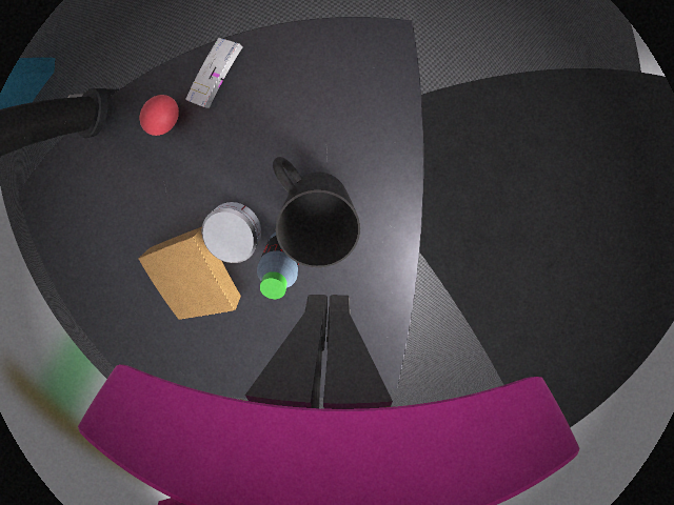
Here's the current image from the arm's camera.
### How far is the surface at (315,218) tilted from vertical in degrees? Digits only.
90

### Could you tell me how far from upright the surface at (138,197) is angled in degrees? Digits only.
90

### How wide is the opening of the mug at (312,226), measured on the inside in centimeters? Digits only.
8

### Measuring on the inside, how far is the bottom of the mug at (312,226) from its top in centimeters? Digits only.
10

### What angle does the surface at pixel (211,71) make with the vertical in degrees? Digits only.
90

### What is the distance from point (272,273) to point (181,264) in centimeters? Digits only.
17

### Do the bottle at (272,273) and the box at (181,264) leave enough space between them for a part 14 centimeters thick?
no

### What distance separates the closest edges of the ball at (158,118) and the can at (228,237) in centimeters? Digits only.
13

